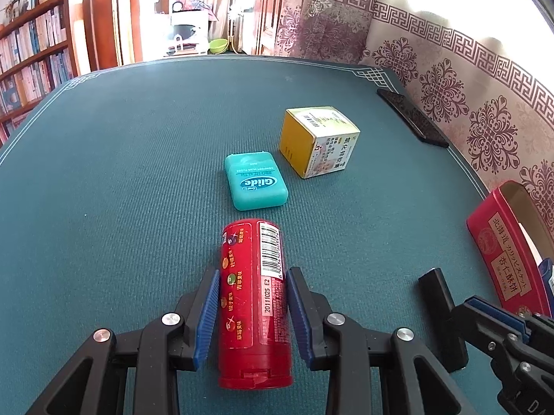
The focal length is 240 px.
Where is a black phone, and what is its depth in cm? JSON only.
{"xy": [420, 124], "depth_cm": 29.7}
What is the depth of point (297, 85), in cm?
32.7
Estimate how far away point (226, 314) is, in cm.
9.5
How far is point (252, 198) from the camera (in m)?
0.160
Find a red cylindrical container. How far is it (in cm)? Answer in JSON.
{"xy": [255, 344], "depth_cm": 8.4}
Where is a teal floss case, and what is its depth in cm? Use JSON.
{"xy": [257, 185], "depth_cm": 16.4}
